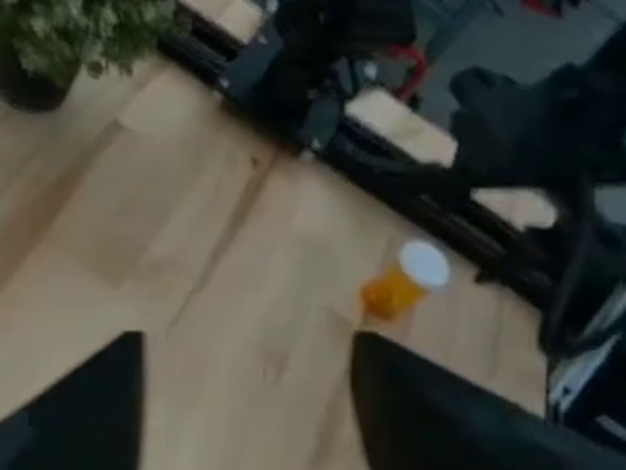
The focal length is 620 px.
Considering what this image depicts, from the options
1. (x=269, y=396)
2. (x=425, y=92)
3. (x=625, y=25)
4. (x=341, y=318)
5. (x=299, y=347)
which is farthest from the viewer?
(x=425, y=92)

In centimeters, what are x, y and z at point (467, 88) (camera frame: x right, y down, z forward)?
(10.4, -10.2, 46.0)

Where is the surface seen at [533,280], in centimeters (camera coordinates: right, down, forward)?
(22.7, 4.9, 69.9)

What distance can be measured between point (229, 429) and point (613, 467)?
382mm

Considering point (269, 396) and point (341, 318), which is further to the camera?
point (341, 318)

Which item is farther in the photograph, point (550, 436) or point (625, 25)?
point (625, 25)

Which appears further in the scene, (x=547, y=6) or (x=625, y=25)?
(x=547, y=6)

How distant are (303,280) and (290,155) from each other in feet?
0.49

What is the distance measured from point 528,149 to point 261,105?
29.5 cm

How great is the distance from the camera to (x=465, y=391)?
0.280 ft

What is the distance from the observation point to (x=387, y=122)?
2.463 ft

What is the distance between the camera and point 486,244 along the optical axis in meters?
0.69

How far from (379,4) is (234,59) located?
0.18 m

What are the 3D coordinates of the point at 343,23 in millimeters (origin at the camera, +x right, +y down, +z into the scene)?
(23, -178, 538)

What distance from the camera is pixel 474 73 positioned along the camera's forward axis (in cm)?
46.8

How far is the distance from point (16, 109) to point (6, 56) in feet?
0.16

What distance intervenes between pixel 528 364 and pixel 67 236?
450 mm

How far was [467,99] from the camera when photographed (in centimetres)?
45.8

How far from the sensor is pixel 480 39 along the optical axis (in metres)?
3.21

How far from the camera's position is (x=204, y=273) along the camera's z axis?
48.8cm

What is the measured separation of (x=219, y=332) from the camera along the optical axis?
46.3cm

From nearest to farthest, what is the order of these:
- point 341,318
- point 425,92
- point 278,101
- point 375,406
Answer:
point 375,406 → point 341,318 → point 278,101 → point 425,92

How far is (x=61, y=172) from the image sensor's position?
0.47m
